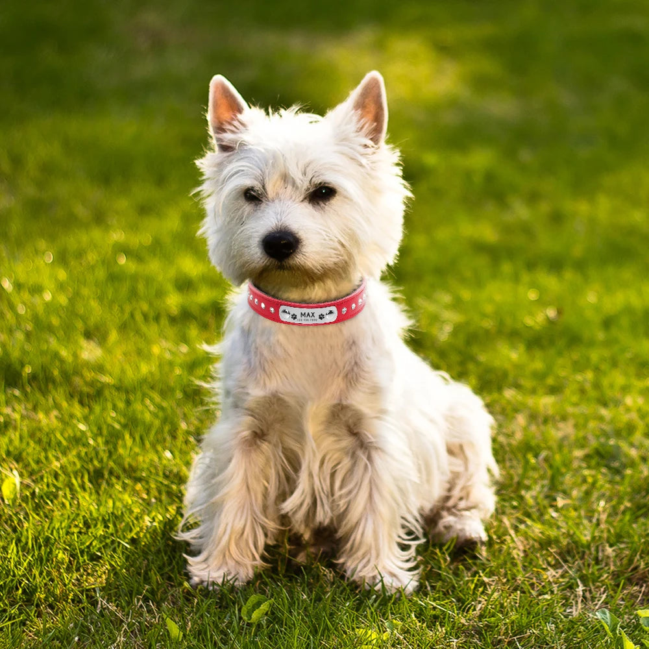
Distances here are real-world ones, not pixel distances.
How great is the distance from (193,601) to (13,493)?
96cm

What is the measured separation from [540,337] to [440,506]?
77.9 inches

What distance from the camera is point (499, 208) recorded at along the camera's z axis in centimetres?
765

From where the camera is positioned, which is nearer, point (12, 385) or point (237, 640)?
point (237, 640)

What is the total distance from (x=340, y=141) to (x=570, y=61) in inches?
341

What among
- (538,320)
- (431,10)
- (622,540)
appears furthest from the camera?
(431,10)

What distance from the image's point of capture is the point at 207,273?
595 centimetres

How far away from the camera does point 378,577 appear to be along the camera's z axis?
334 centimetres

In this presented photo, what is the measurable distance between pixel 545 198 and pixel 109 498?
5376mm

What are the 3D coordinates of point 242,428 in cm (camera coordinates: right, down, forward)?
(-31, 39, 329)

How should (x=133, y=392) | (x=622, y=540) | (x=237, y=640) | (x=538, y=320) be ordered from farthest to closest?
(x=538, y=320) → (x=133, y=392) → (x=622, y=540) → (x=237, y=640)

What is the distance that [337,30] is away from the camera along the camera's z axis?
11.1m

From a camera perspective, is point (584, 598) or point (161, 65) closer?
point (584, 598)

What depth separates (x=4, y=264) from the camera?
588cm

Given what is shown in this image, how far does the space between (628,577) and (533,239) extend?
4.04 m

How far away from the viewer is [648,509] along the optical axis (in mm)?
3857

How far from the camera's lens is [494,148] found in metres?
8.66

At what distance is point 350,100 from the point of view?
10.5 ft

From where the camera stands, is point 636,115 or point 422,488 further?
point 636,115

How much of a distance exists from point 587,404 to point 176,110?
206 inches

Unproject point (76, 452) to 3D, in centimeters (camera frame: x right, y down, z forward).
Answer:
(-111, 57, 394)

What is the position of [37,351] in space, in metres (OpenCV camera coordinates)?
(-1.56, 0.15, 4.79)

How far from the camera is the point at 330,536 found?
3.62 meters
